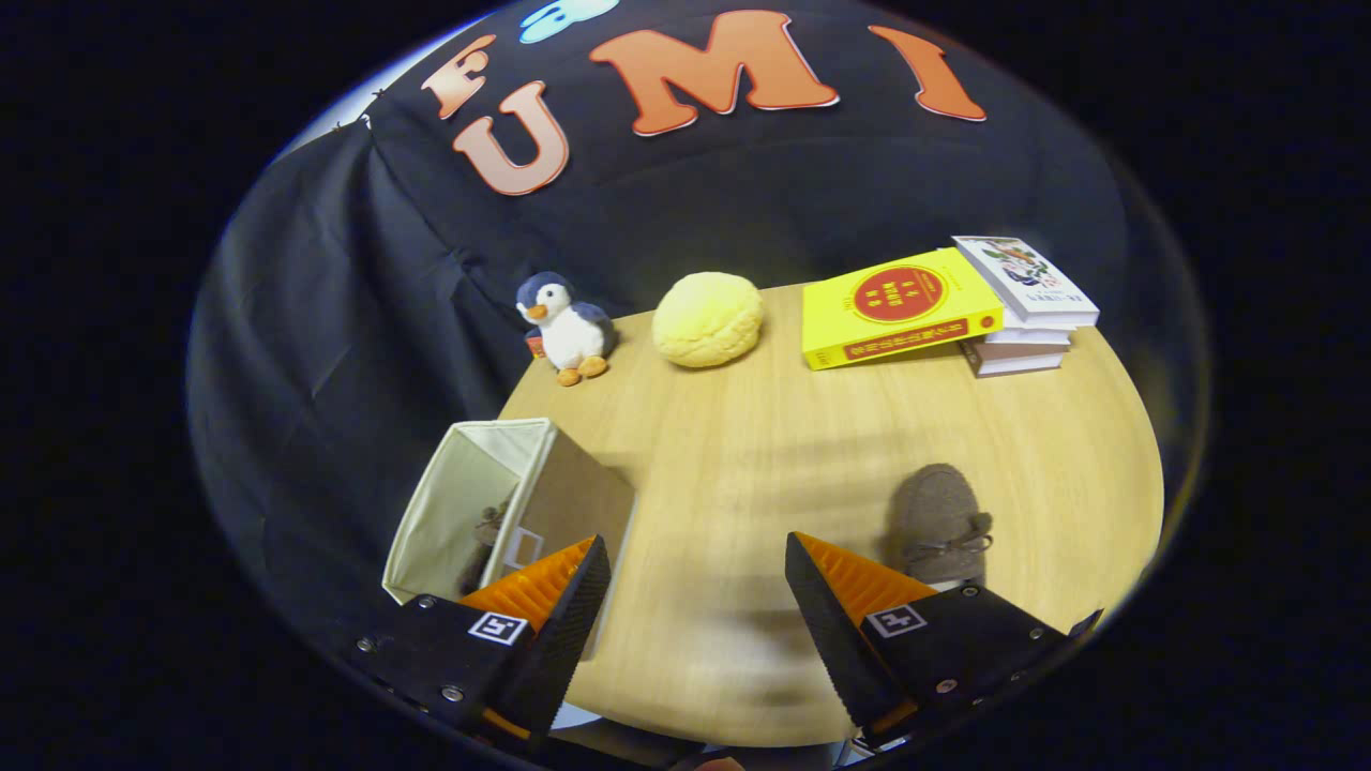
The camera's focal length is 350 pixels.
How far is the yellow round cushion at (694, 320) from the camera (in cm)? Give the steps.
Physical size ≈ 15.7 cm
Endpoints: (651, 320), (763, 320)
Size in the image = 763 - 651 = 112 px
Depth = focal length * physical size / size in the image = 350 * 15.7 / 112 = 49.1 cm
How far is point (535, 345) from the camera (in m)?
0.621
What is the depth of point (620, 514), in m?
0.365
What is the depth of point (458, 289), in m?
0.821
